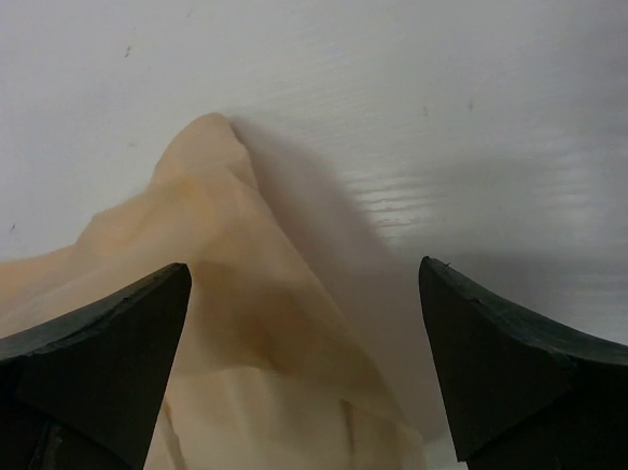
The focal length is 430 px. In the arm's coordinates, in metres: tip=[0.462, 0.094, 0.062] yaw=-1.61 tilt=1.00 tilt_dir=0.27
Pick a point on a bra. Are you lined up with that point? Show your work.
Bra: pixel (225, 288)
Spot straight below the gripper: (341, 264)
Error right in the image ~ -0.035 m
Error up in the image ~ -0.008 m
Image right, in the arm's axes = (cos(yaw), sin(yaw)) = (cos(-1.61), sin(-1.61)) = (-0.039, -0.999)
Image up, in the arm's axes = (-sin(yaw), cos(yaw)) = (0.999, -0.039)
Move = error right * image right + error up * image up = -0.035 * (-0.039, -0.999) + (-0.008) * (0.999, -0.039) = (-0.007, 0.035) m
Goal = tip + move = (0.462, 0.094) + (-0.007, 0.035) = (0.455, 0.129) m
Length of the move = sqrt((-0.007)**2 + 0.035**2) = 0.036 m
Lined up (within 0.02 m)? 0.036 >= 0.02, so no
